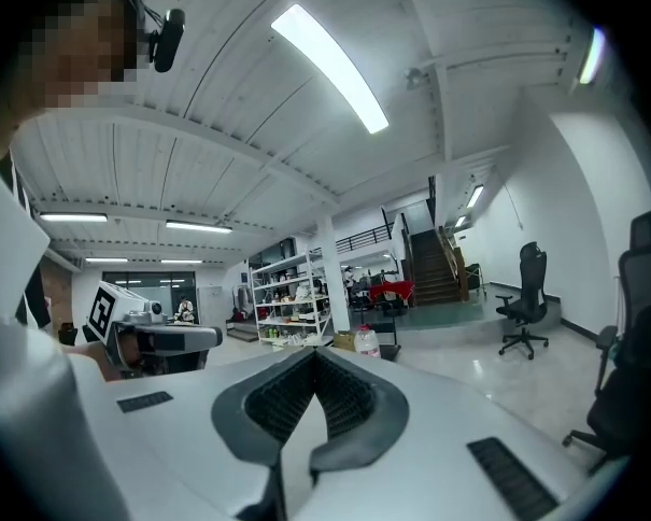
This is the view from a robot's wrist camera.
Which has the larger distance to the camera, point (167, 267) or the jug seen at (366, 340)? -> point (167, 267)
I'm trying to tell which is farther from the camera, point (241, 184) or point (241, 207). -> point (241, 207)
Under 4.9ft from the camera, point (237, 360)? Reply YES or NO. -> NO
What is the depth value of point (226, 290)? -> approx. 19.1ft
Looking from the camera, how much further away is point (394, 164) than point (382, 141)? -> approx. 1.5ft
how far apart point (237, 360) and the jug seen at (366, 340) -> approx. 8.9ft
